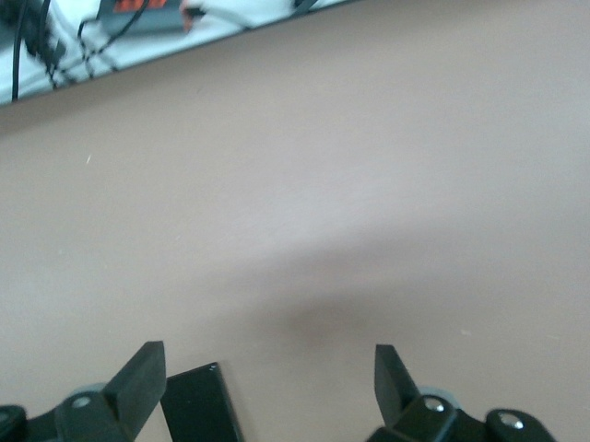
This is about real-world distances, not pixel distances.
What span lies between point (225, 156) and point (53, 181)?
0.20 m

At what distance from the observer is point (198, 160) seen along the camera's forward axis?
0.40 metres

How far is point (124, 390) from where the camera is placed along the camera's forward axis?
11.5cm

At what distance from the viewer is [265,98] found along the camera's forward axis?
15.57 inches

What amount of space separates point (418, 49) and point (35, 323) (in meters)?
0.53

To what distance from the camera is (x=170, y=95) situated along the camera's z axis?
1.320 feet

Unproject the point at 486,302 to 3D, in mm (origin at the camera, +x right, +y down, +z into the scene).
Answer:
(199, 85, 373)

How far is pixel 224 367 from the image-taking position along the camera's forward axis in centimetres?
38.9

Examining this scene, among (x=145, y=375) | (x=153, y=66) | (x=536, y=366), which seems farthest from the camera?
(x=153, y=66)

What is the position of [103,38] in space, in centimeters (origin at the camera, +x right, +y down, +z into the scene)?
(-21.8, -20.8, 39.7)

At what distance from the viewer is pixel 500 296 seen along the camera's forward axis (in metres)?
0.37

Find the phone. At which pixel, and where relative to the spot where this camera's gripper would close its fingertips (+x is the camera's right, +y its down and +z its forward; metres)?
(200, 405), offset (-0.095, 0.140, 0.222)

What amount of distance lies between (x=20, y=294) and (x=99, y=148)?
19.0 centimetres

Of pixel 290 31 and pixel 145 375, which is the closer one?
pixel 145 375

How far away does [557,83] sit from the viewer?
0.38m

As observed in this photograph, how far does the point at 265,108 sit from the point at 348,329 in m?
0.26

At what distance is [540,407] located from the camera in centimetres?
36.7

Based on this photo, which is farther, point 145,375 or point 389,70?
point 389,70
